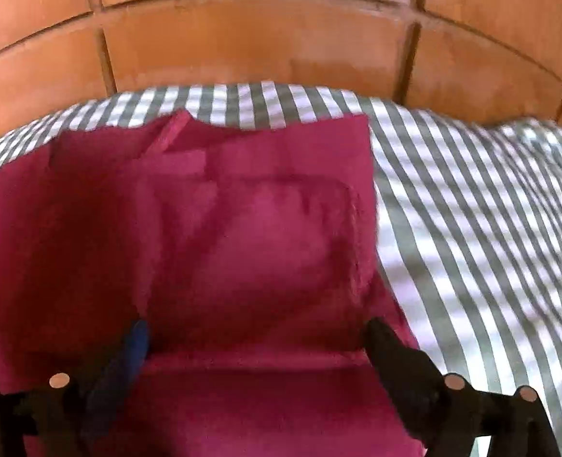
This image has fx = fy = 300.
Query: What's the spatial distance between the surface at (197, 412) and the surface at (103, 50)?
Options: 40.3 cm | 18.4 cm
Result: 40.3 cm
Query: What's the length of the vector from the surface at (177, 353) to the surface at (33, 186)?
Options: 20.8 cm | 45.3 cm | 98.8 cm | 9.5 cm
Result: 20.8 cm
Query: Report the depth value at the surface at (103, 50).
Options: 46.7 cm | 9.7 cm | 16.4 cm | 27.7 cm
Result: 27.7 cm
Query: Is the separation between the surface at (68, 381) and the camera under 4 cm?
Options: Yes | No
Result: No
